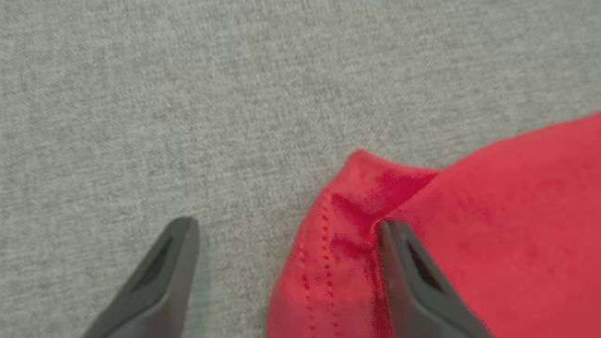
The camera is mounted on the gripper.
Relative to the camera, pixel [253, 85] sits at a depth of 13 cm.
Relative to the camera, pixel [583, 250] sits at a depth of 11 cm.
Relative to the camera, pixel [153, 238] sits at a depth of 11 cm.
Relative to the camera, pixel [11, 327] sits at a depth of 10 cm.
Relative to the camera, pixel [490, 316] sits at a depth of 10 cm.
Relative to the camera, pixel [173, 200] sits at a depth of 11 cm.
